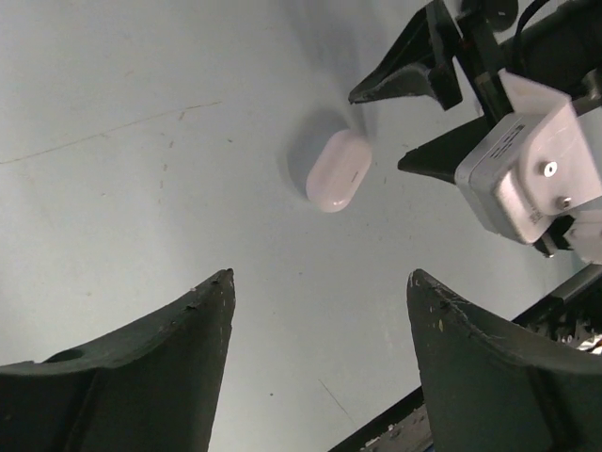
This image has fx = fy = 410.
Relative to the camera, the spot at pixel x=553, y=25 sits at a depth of 199 mm.
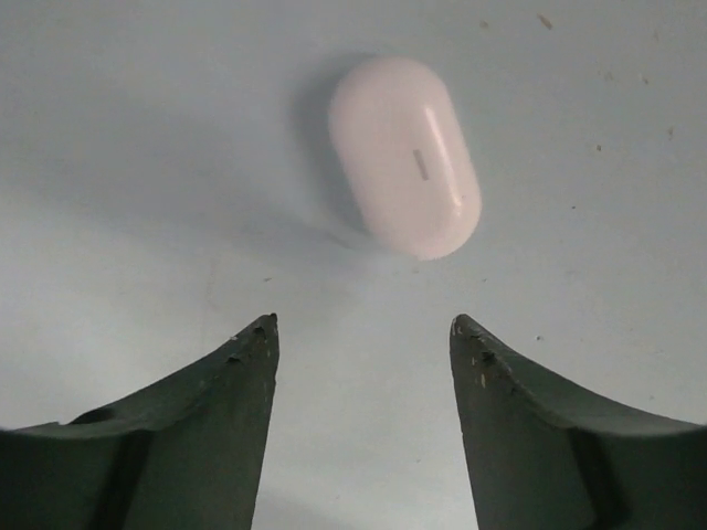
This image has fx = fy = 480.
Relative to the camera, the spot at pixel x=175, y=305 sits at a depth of 235 mm.
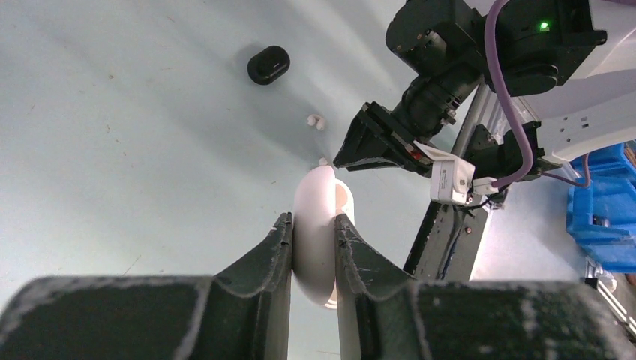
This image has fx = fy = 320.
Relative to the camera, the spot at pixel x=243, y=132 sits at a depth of 408 mm.
